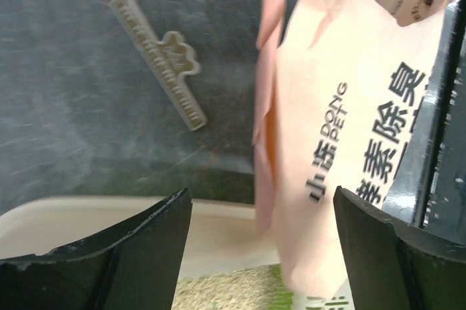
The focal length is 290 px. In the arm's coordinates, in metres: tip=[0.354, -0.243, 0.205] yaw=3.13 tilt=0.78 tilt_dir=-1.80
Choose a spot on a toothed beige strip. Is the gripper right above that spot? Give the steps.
Toothed beige strip: at (170, 63)
Where the gripper would land: (256, 187)
Offset right in the image ≈ -0.063 m
Offset up in the image ≈ 0.101 m
Image right, in the arm's axes = (cos(yaw), sin(yaw)) = (cos(3.13), sin(3.13)) = (-1.000, 0.012)
Image up, in the arm's axes = (-sin(yaw), cos(yaw)) = (-0.012, -1.000)
Move = offset right × image right + offset up × image up = -0.063 × (-1.000, 0.012) + 0.101 × (-0.012, -1.000) = (0.062, -0.102) m
Target = tip + move = (0.354, -0.243) + (0.062, -0.102) = (0.416, -0.345) m
Length of the move = √(0.062² + (-0.102)²) = 0.119 m
Lined up (within 0.02 m)? 0.119 ≥ 0.02, so no
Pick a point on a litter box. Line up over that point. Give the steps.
Litter box: at (80, 218)
Where the gripper would land: (256, 187)
Offset right in the image ≈ -0.128 m
Offset up in the image ≈ -0.037 m
Image right, in the arm's axes = (cos(yaw), sin(yaw)) = (cos(3.13), sin(3.13)) = (-1.000, 0.012)
Image up, in the arm's axes = (-sin(yaw), cos(yaw)) = (-0.012, -1.000)
Move = offset right × image right + offset up × image up = -0.128 × (-1.000, 0.012) + (-0.037) × (-0.012, -1.000) = (0.128, 0.035) m
Target = tip + move = (0.354, -0.243) + (0.128, 0.035) = (0.482, -0.208) m
Length of the move = √(0.128² + 0.035²) = 0.133 m
Lined up before the move (within 0.02 m)? 0.133 ≥ 0.02, so no
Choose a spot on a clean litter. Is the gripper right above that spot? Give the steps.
Clean litter: at (226, 298)
Where the gripper would land: (256, 187)
Offset right in the image ≈ -0.010 m
Offset up in the image ≈ -0.169 m
Image right, in the arm's axes = (cos(yaw), sin(yaw)) = (cos(3.13), sin(3.13)) = (-1.000, 0.012)
Image up, in the arm's axes = (-sin(yaw), cos(yaw)) = (-0.012, -1.000)
Move = offset right × image right + offset up × image up = -0.010 × (-1.000, 0.012) + (-0.169) × (-0.012, -1.000) = (0.012, 0.169) m
Target = tip + move = (0.354, -0.243) + (0.012, 0.169) = (0.366, -0.074) m
Length of the move = √(0.012² + 0.169²) = 0.169 m
Lined up (within 0.02 m)? 0.169 ≥ 0.02, so no
